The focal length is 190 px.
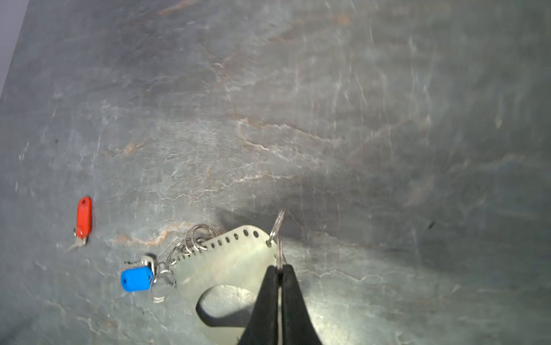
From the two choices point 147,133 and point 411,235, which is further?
point 147,133

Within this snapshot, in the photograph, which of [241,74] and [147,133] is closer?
[241,74]

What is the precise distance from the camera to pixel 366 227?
0.143 m

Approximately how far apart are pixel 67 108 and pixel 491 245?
50.7 cm

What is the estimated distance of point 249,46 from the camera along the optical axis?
0.197 meters

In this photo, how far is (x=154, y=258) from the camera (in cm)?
20.7

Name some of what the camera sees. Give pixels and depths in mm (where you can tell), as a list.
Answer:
- red-tagged key (84,216): 248 mm
- blue-tagged key (135,278): 205 mm
- keyring (200,236)

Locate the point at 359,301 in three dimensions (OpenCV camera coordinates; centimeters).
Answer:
(5.9, 9.1, 13.9)

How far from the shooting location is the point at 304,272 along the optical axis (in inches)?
6.06

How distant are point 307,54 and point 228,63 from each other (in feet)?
0.278

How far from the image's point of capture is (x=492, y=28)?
0.132 meters

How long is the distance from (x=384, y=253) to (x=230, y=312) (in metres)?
0.138

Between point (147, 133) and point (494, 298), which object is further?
point (147, 133)

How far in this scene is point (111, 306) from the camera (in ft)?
0.720

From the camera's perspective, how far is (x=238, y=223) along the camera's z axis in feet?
0.584

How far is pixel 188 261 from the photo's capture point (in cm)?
18.7

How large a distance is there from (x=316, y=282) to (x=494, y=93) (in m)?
0.174

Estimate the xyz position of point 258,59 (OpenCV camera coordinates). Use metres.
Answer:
(-0.020, -0.099, 0.192)
